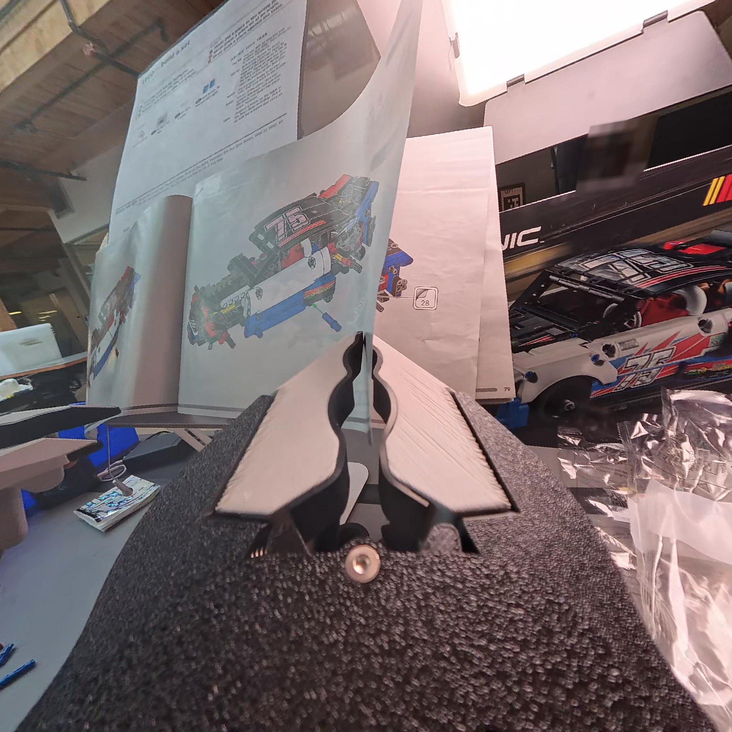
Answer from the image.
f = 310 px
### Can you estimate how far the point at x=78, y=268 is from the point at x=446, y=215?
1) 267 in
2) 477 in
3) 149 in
1)

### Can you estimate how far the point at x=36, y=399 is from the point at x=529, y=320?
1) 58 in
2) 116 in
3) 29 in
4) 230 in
2)

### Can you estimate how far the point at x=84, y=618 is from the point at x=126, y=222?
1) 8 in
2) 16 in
2)

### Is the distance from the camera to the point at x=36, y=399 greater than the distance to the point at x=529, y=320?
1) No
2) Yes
2)

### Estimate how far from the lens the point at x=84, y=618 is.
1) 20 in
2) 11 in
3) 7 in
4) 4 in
2)

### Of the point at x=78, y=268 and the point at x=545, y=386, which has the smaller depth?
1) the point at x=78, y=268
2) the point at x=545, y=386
2)

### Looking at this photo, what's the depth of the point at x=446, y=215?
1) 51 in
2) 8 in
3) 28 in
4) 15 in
2)

